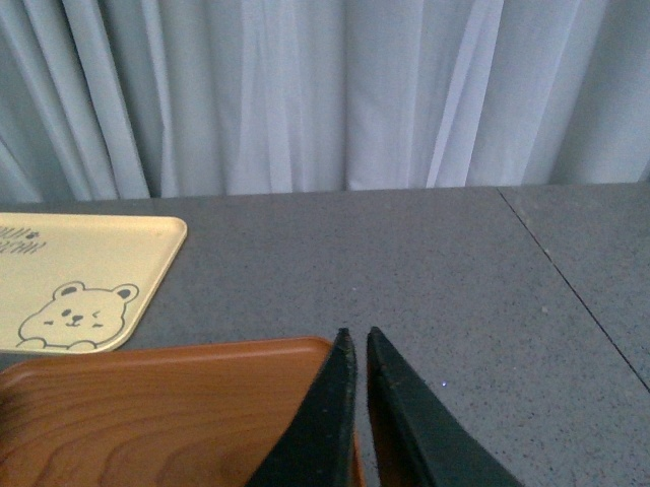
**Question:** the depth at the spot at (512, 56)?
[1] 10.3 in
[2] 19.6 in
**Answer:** [2] 19.6 in

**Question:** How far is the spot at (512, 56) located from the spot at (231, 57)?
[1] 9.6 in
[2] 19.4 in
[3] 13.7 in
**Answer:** [3] 13.7 in

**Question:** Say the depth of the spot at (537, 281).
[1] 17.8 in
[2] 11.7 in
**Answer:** [1] 17.8 in

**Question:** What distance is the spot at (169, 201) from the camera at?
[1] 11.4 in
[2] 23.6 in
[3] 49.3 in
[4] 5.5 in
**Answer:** [2] 23.6 in

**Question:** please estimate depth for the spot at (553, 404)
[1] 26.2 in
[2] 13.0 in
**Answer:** [2] 13.0 in

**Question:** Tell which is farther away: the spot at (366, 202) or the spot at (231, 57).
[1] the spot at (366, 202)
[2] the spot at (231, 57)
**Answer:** [1] the spot at (366, 202)

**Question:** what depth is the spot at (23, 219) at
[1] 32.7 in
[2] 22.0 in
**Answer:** [2] 22.0 in

